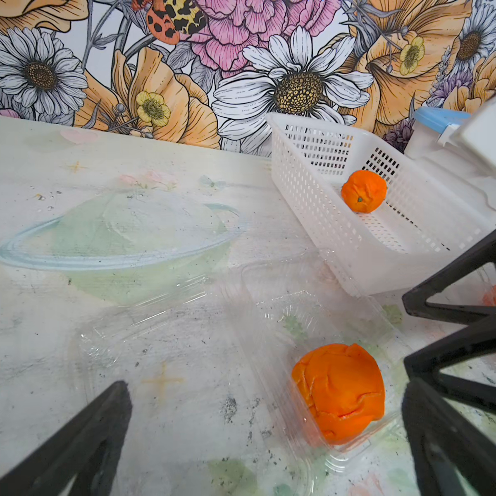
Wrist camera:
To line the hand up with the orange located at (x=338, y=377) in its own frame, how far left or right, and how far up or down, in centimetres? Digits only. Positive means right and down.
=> (5, 9)
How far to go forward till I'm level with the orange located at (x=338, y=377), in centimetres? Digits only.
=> 8
